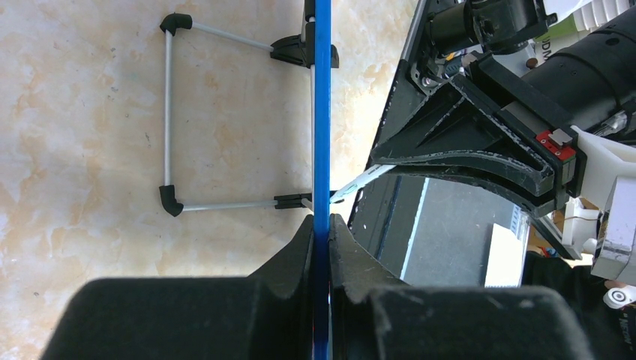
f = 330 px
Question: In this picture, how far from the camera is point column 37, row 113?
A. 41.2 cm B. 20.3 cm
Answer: B.

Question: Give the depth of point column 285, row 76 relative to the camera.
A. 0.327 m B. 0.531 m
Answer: A.

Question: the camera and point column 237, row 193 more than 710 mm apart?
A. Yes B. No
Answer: B.

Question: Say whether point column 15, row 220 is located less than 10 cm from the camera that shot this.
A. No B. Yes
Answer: A.

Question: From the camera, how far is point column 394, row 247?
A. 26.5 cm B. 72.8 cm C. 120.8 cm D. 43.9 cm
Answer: D.

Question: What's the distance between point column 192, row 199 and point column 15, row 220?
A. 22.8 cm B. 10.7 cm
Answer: B.

